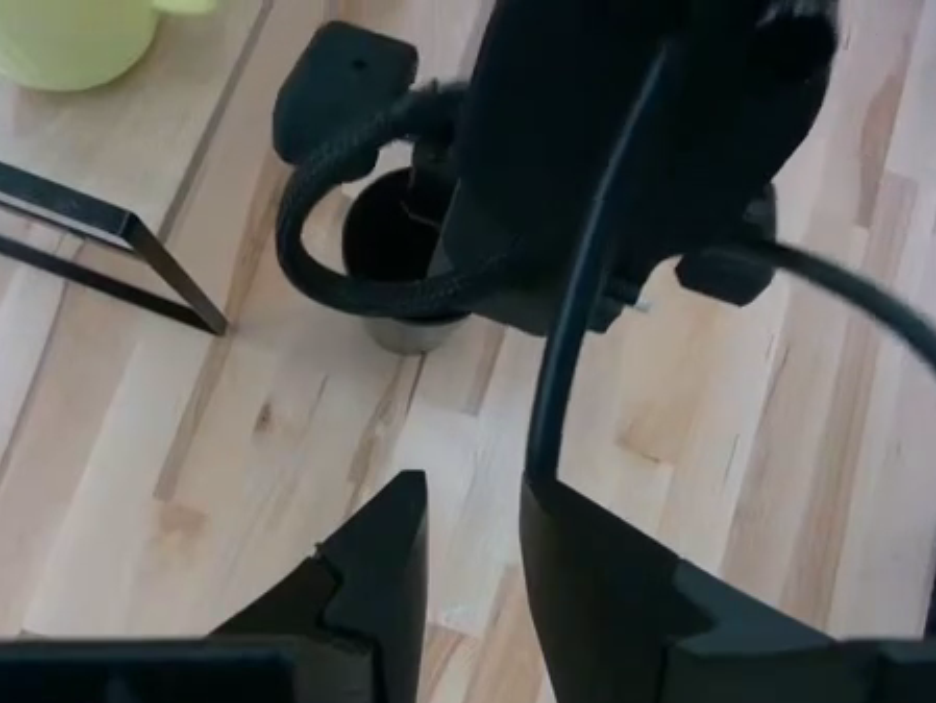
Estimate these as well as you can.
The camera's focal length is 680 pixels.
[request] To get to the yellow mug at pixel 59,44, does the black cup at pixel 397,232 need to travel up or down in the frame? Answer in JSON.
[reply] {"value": "up"}
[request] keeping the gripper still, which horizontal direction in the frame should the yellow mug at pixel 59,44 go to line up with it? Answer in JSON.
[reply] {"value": "right"}
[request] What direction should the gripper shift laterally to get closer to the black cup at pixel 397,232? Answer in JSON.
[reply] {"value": "left"}
